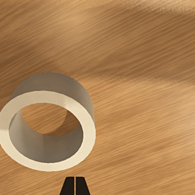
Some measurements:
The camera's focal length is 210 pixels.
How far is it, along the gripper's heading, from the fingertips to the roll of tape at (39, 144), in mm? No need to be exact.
about 104 mm
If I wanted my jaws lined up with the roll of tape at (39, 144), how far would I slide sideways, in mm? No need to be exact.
45 mm to the left
